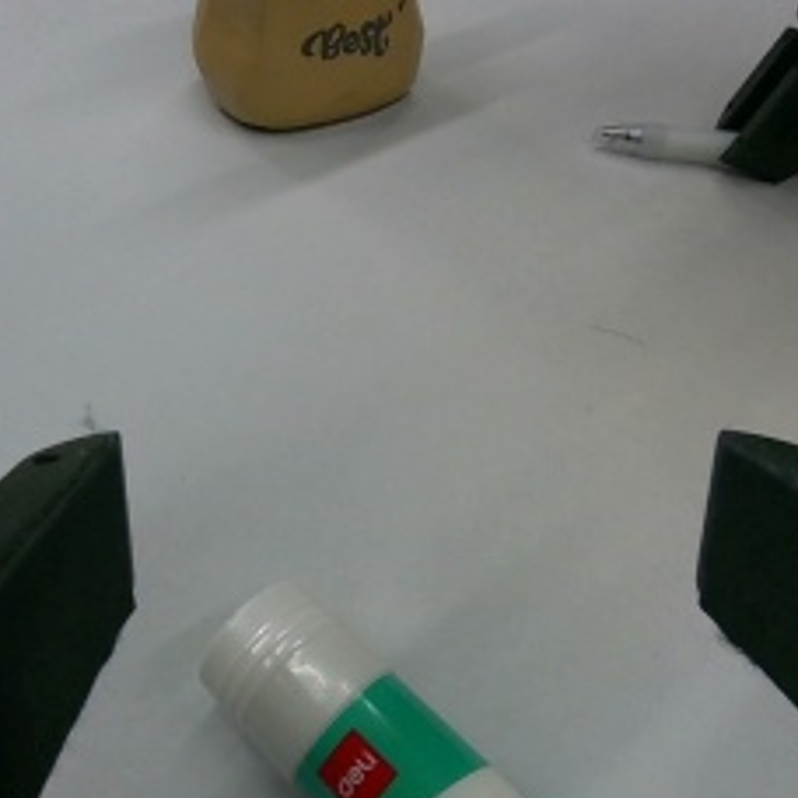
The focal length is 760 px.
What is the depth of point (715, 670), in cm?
15.7
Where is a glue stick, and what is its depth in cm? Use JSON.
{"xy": [334, 719], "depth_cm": 12.4}
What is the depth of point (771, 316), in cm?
22.5
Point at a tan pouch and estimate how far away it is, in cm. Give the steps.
Position in the image: (309, 61)
Endpoints: (201, 64), (418, 64)
Size in pixels = 418 - 201 = 217 px
True size: about 7.9 cm
Depth = focal length * true size / size in pixels = 760 * 7.9 / 217 = 27.7 cm
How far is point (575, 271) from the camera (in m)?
0.235
